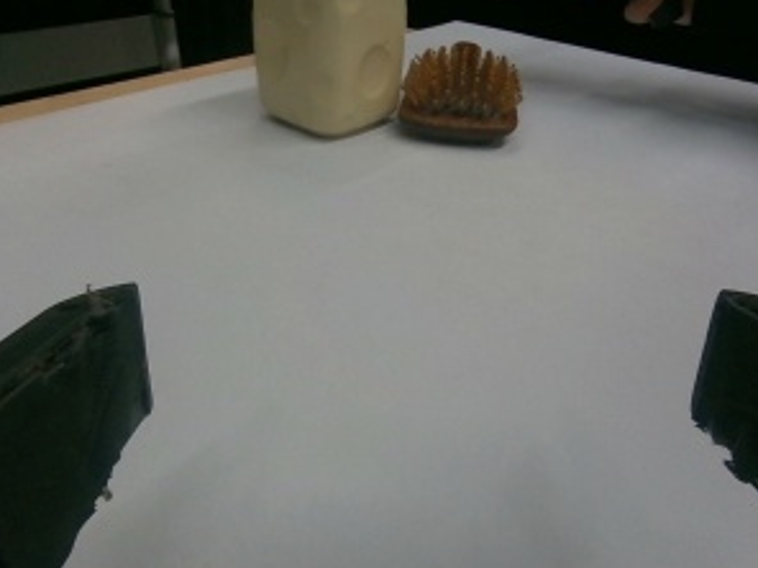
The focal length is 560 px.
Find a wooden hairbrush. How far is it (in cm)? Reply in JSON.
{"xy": [462, 85], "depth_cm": 38.8}
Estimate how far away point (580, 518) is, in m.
0.160
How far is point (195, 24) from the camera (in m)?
2.111
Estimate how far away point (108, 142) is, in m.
0.360
